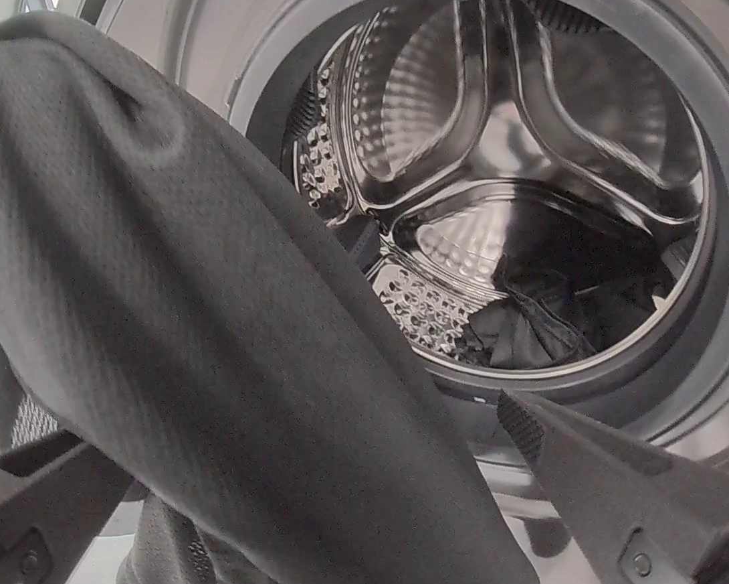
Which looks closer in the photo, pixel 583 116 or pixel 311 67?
pixel 311 67

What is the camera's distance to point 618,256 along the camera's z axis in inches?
15.45

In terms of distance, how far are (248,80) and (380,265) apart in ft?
1.322

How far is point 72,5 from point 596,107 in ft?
1.772

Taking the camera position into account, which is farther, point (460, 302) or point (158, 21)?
point (460, 302)

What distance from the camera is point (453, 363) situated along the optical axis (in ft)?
1.080

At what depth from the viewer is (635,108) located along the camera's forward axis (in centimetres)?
28.9

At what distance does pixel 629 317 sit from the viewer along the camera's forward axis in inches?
12.49

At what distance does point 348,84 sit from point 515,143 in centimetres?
24.7

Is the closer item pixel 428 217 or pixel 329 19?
pixel 329 19

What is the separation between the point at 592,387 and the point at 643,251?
0.249 metres

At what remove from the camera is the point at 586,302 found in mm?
357

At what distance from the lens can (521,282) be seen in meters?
0.375

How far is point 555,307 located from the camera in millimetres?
345

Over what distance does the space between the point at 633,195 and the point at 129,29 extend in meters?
0.526

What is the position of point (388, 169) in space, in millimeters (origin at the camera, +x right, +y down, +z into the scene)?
(38, -180, 492)

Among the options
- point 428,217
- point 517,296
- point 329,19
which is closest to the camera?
point 329,19

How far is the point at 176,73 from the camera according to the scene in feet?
0.622

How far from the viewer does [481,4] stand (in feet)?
0.952

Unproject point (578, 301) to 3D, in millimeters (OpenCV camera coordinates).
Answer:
(234, 18, 356)

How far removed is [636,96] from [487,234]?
254mm

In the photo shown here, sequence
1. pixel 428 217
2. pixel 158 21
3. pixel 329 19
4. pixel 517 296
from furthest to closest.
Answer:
1. pixel 428 217
2. pixel 517 296
3. pixel 158 21
4. pixel 329 19

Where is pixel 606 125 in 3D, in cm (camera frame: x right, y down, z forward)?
(27.2, -16.7, 31.2)
